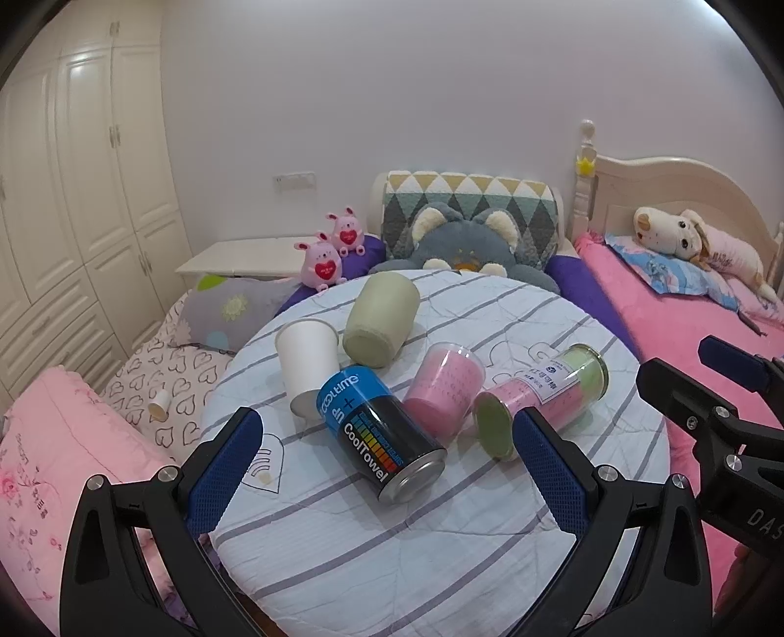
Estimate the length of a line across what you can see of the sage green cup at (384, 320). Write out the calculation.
True size ~ 7.4 cm
Edges: (353, 307), (410, 332)
Size in pixels = sqrt((410 - 353)**2 + (332 - 307)**2) = 62 px
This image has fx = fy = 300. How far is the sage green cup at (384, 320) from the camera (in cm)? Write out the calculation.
Distance = focal length * true size / size in pixels = 300 * 7.4 / 62 = 35.8 cm
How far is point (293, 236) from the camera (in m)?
1.483
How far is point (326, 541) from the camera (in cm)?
18.5
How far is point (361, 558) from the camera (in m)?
0.173
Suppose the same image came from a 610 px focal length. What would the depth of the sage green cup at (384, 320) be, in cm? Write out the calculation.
Distance = focal length * true size / size in pixels = 610 * 7.4 / 62 = 72.8 cm
